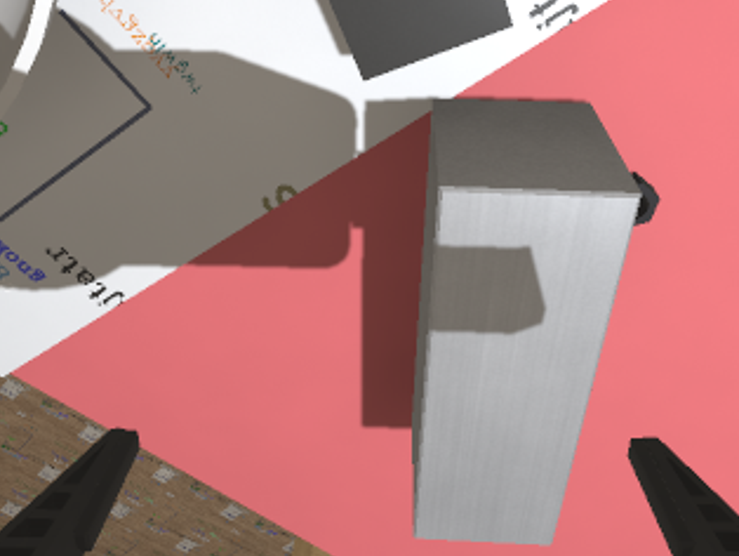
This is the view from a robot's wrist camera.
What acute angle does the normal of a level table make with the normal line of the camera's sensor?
~37 deg.
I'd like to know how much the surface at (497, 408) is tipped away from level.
~0 deg.
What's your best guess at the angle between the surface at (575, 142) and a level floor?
~90 deg.
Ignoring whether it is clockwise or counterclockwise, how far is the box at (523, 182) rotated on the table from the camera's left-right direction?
~89 deg.
